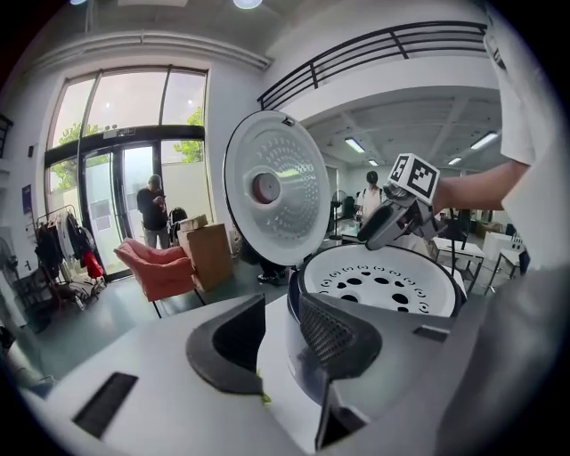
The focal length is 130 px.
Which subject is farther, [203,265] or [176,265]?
[203,265]

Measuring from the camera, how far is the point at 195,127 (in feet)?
6.86

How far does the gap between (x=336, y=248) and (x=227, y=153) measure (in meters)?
0.24

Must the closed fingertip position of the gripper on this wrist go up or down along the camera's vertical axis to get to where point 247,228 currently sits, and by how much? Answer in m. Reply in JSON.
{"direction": "up", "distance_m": 0.052}

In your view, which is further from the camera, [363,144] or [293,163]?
[363,144]

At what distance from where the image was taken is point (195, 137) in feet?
7.07

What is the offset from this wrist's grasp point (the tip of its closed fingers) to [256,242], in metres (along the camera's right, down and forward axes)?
(-0.040, -0.033, 0.064)

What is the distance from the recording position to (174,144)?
1951 millimetres

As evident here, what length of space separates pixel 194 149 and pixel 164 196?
1.27 metres

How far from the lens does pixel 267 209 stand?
0.20 m

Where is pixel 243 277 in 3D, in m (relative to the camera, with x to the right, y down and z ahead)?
(-0.548, 0.744, 1.880)

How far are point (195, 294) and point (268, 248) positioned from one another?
73.19 inches

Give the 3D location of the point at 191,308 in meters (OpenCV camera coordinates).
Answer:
(-1.000, 0.920, 1.215)

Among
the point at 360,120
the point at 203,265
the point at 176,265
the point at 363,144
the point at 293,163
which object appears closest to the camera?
the point at 293,163

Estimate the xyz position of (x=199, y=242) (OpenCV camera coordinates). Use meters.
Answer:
(-0.948, 0.182, 1.437)

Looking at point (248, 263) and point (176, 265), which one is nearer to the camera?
point (176, 265)

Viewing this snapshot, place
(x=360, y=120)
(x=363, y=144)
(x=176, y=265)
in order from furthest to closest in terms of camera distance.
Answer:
(x=363, y=144)
(x=360, y=120)
(x=176, y=265)

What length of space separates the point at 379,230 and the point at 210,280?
189.5cm

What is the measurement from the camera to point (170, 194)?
208.7 centimetres

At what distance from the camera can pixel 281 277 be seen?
1.79m

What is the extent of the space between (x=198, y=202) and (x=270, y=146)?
2.85 m

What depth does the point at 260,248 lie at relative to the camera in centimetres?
17.9

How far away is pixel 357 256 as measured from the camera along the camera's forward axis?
23.7 centimetres

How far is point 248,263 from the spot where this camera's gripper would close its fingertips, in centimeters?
232.1

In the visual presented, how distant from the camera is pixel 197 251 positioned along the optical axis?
141.4cm

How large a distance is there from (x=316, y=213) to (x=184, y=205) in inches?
111.66

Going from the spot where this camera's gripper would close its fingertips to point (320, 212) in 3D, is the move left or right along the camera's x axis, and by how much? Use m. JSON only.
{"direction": "right", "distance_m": 0.082}
